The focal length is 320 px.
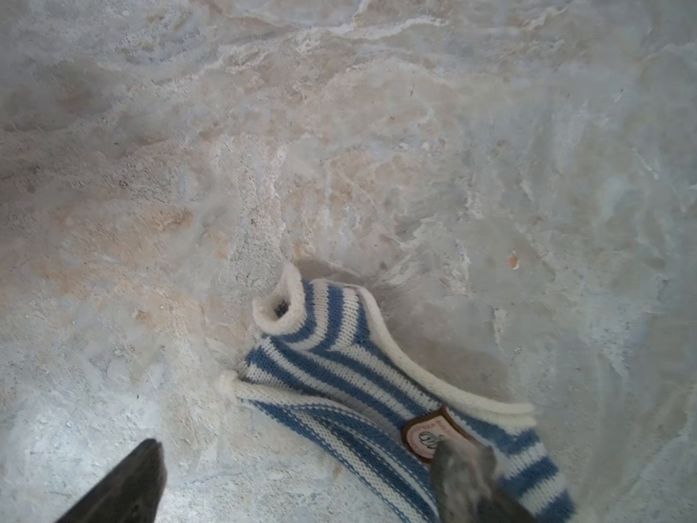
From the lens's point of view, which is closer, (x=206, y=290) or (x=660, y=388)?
(x=206, y=290)

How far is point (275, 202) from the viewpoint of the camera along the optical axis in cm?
20.9

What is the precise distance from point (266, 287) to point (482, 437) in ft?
0.458

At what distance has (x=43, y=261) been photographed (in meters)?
0.167

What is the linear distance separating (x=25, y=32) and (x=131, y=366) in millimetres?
241

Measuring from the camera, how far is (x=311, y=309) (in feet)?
0.549

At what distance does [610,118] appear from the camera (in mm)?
280

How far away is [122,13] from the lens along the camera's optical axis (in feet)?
0.715

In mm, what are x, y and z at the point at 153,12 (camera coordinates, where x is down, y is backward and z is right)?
(-175, -223, -147)

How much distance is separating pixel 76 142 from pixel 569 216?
34.0cm

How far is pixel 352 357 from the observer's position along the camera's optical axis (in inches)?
6.76

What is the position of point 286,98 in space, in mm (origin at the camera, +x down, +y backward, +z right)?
(-109, -229, -47)

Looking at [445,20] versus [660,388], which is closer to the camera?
[660,388]

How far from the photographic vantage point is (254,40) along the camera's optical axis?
235 mm

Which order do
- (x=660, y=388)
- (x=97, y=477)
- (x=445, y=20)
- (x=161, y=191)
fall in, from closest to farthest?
(x=97, y=477) < (x=161, y=191) < (x=660, y=388) < (x=445, y=20)

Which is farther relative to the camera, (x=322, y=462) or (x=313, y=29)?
(x=313, y=29)

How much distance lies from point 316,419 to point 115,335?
0.128 metres

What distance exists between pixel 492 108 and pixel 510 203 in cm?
7.0

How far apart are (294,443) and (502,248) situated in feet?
0.586

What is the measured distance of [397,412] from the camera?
0.182m

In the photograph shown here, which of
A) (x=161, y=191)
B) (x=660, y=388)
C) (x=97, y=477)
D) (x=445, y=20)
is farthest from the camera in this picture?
(x=445, y=20)

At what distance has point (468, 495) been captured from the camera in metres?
0.077

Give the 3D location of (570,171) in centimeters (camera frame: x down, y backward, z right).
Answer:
(-5.9, -26.1, 15.2)
